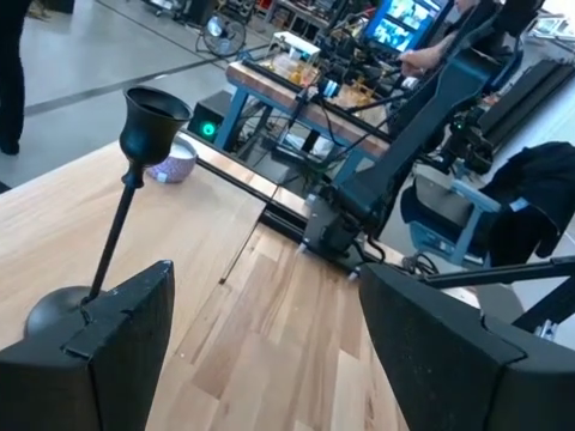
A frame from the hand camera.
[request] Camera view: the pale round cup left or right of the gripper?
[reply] left
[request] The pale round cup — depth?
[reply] 44 centimeters
